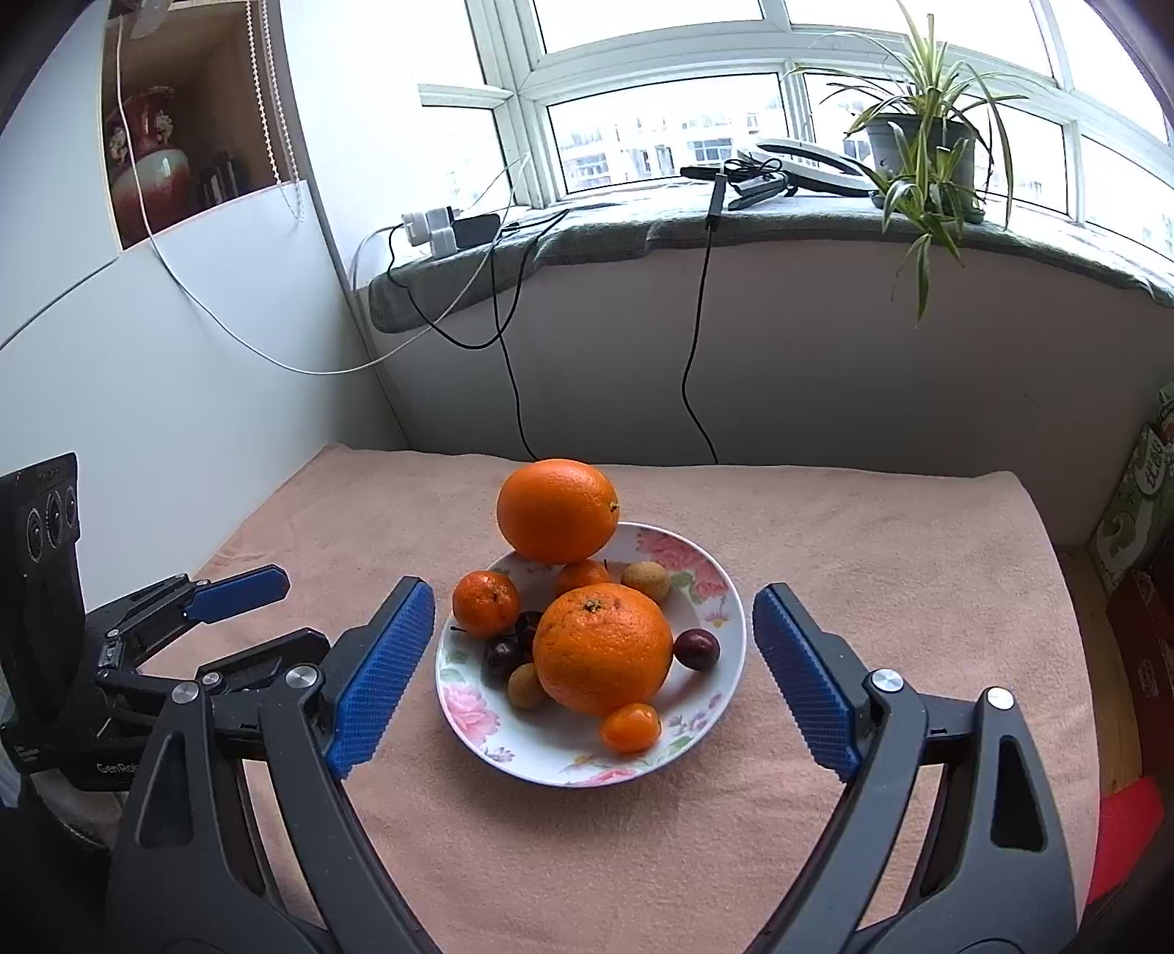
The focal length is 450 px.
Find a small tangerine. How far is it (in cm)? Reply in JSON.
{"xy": [582, 573], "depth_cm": 26.9}
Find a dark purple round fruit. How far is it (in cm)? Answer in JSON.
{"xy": [698, 648], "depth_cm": 20.8}
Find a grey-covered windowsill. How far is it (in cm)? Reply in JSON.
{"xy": [661, 221], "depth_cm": 40.4}
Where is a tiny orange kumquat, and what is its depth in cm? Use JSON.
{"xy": [629, 727], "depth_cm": 18.1}
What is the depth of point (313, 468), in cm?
53.8
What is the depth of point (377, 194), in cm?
59.2
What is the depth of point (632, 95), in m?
0.894
